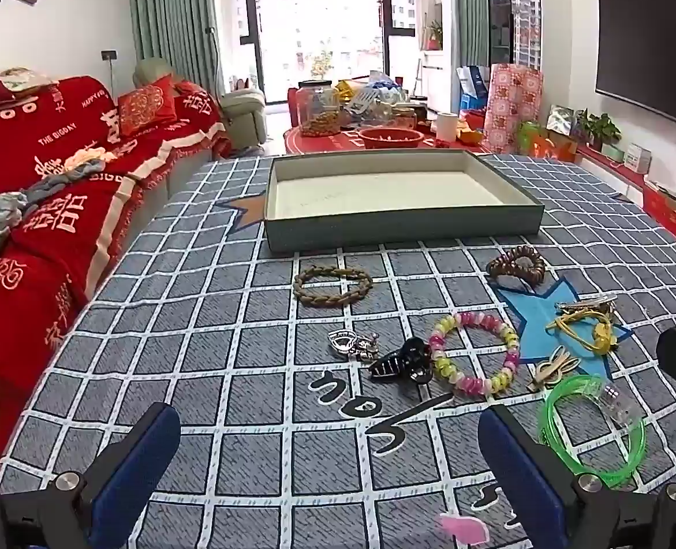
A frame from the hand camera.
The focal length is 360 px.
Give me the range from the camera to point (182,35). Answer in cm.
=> 258.8
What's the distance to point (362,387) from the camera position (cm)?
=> 20.1
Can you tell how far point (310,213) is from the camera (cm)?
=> 38.9
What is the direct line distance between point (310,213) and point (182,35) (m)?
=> 3.434
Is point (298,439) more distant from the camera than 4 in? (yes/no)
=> Yes
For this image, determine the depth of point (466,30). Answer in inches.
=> 107.9
